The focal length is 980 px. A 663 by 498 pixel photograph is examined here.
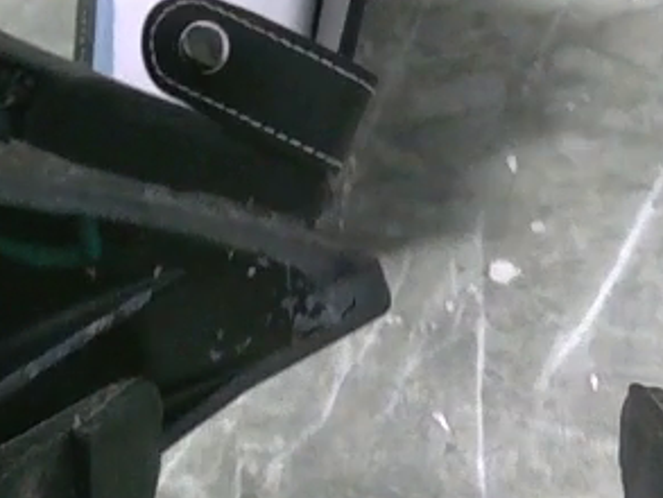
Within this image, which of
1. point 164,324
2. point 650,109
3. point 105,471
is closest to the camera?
point 105,471

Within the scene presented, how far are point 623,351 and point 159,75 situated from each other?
133 mm

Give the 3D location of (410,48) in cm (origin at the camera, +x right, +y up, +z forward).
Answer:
(2.2, 5.4, 26.6)

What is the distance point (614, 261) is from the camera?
0.798 feet

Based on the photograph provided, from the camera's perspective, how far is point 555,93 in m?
0.247

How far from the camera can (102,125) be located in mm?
187

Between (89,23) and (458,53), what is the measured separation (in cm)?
10.4

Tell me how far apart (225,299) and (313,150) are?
49 mm

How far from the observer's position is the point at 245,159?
19.6 centimetres

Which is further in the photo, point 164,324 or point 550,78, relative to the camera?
point 550,78

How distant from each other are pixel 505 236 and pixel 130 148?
0.357ft

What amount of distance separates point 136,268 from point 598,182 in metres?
0.137

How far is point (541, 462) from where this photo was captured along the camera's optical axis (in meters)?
0.258

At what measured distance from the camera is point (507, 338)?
0.853 feet

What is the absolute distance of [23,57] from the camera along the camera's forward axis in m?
0.181

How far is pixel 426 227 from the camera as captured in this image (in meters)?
0.269

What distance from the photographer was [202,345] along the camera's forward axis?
155 millimetres

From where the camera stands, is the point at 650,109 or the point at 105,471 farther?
the point at 650,109

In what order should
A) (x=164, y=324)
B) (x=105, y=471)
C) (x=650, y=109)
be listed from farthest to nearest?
(x=650, y=109)
(x=164, y=324)
(x=105, y=471)

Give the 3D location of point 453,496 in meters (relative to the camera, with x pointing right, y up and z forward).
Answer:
(0.035, -0.070, 0.273)

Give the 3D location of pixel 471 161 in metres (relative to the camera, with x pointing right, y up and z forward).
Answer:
(0.038, 0.023, 0.261)

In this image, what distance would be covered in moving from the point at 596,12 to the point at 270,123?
0.320ft

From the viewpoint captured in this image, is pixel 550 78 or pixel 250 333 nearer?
pixel 250 333
